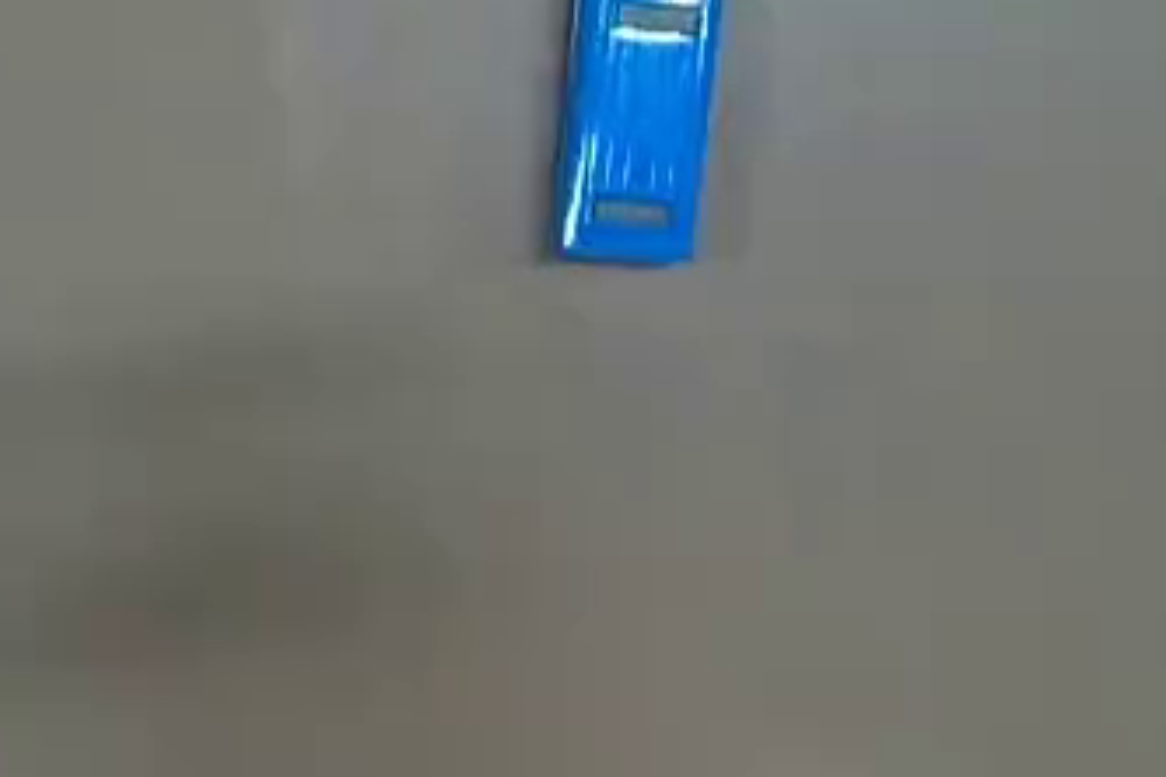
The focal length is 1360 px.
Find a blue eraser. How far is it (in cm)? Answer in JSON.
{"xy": [649, 22], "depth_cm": 50.1}
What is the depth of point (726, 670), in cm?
58.0
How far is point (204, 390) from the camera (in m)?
0.559
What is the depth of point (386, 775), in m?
0.590
